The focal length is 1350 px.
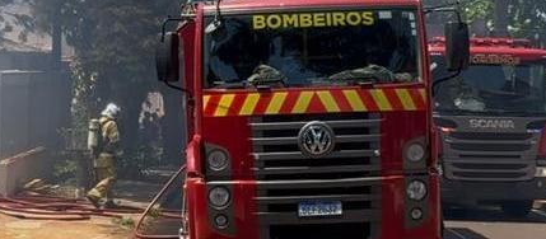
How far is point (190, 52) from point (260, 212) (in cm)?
198

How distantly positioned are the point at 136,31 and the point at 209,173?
61.2 feet

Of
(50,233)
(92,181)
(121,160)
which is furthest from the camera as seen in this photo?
(121,160)

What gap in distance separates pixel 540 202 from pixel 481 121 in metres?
5.56

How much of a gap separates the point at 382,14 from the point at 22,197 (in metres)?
11.6

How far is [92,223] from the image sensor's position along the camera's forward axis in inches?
809

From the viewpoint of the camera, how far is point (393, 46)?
13008mm

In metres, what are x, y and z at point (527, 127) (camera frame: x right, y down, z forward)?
(4.07, 0.13, 21.83)

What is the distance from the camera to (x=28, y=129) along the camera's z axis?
28375 millimetres

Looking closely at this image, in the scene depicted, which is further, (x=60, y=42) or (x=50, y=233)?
(x=60, y=42)

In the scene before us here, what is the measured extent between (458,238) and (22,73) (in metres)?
12.6

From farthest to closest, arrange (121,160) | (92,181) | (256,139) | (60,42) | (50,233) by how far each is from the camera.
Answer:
(60,42) > (121,160) > (92,181) > (50,233) > (256,139)

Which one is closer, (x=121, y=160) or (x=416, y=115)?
(x=416, y=115)

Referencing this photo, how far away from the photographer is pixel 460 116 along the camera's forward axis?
72.0ft

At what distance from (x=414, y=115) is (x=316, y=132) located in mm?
957

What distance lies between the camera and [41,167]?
27871 mm

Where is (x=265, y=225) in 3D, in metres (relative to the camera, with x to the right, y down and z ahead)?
(-0.07, 1.00, 12.75)

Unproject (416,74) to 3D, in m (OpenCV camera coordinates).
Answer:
(1.36, -0.43, 12.91)

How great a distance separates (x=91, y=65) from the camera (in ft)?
106

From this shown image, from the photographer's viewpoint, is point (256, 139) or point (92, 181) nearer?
point (256, 139)

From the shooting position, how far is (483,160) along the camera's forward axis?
72.2ft

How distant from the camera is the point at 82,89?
116ft

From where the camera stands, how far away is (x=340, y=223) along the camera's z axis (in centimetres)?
1280
